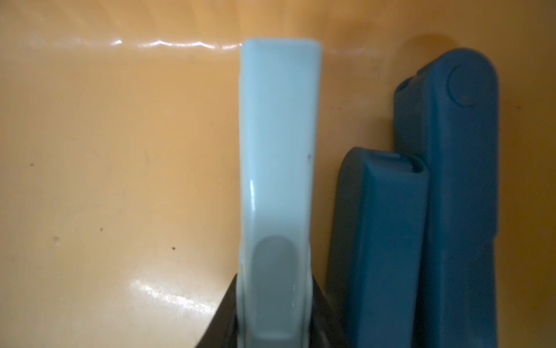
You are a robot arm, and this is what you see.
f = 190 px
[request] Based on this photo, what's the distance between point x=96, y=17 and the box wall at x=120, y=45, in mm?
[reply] Approx. 13 millimeters.
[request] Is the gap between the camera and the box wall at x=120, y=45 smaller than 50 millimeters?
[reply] No.
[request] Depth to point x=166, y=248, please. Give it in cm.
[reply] Approx. 10.6 centimeters.
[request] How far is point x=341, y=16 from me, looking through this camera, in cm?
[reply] Approx. 8.8 centimeters.
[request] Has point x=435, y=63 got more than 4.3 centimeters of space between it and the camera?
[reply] Yes.
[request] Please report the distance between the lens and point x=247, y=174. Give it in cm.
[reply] Approx. 6.1 centimeters.
